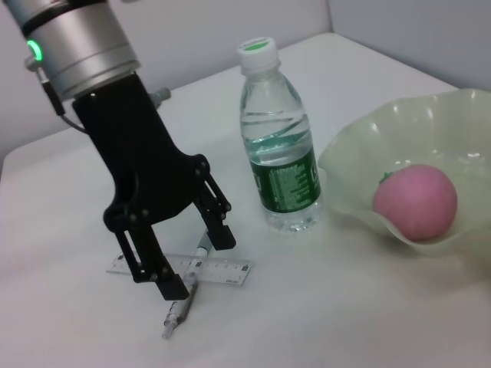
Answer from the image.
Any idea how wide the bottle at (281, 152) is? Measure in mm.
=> 58 mm.
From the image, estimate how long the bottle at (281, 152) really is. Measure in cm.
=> 17.9 cm.
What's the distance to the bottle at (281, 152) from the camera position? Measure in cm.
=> 39.1 cm.
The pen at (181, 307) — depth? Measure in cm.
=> 39.0 cm.
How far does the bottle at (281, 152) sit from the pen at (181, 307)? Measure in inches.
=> 6.1 in.
